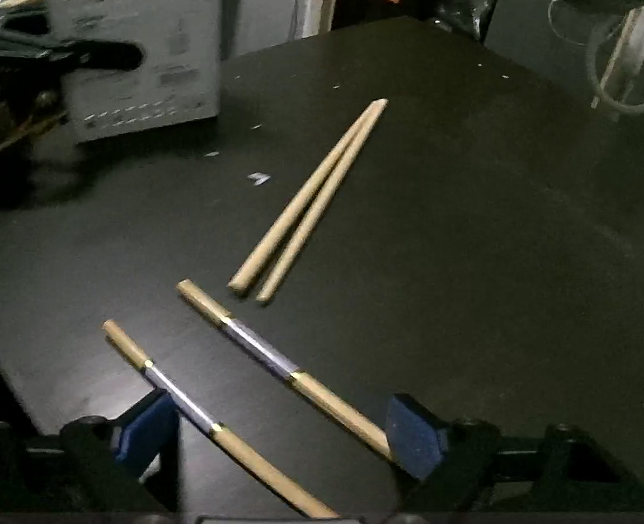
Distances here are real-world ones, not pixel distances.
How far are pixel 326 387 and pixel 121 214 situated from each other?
144mm

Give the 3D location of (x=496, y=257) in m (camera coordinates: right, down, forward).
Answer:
(0.106, -0.004, 0.251)

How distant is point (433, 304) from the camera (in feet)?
0.708

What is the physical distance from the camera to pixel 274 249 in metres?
0.219

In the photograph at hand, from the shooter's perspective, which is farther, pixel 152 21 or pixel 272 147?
pixel 272 147

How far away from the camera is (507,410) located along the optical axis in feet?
0.595

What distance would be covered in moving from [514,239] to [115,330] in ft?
0.788

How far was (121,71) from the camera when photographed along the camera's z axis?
23.8 centimetres

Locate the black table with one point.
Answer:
[480, 240]

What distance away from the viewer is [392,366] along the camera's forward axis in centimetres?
18.7

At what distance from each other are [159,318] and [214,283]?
0.032 meters

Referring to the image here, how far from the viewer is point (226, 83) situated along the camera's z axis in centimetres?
34.3

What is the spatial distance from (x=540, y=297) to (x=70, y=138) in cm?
32.7

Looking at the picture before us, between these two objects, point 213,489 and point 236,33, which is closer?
point 213,489

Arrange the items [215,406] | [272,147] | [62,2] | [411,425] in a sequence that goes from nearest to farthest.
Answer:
1. [411,425]
2. [215,406]
3. [62,2]
4. [272,147]

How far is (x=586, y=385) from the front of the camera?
199 mm

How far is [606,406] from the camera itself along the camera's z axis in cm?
19.2

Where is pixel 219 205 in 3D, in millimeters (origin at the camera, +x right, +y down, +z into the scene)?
(-57, -32, 237)

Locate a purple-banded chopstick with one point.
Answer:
[181,404]
